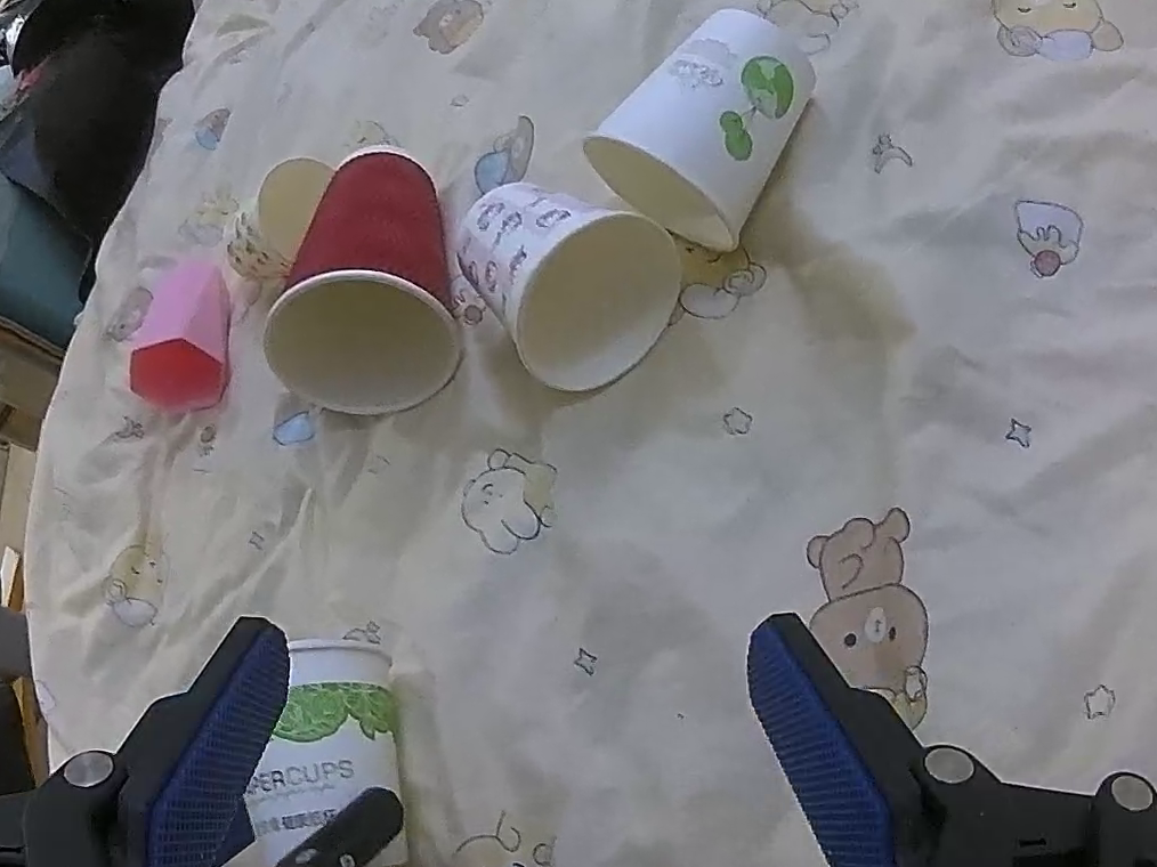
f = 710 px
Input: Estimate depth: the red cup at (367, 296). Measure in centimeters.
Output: The depth is 27.7 cm.
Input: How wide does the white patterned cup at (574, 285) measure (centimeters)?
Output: Looks like 6.1 cm.
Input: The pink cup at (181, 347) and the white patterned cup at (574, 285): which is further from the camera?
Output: The pink cup lies farther out.
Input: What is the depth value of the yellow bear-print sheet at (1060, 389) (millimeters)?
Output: Its depth is about 167 mm.
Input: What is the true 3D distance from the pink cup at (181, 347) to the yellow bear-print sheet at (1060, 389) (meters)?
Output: I'd say 0.432 m.
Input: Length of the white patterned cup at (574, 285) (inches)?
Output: About 3.5 in.
